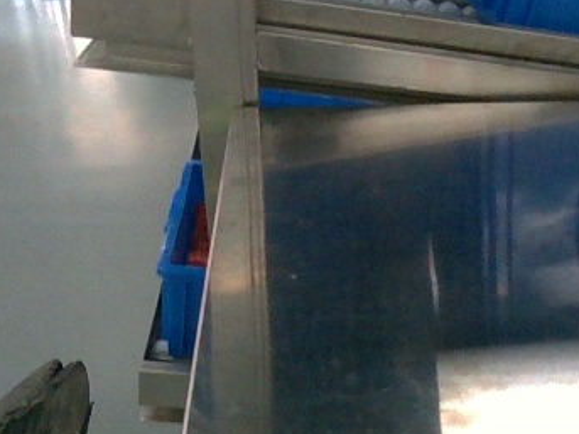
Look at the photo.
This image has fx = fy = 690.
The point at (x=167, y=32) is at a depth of 72 cm.
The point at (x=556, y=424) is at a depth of 32 cm.
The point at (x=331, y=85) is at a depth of 74 cm.
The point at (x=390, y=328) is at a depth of 39 cm.
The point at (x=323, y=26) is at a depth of 73 cm.
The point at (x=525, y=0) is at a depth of 78 cm.
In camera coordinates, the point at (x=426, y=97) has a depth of 74 cm.
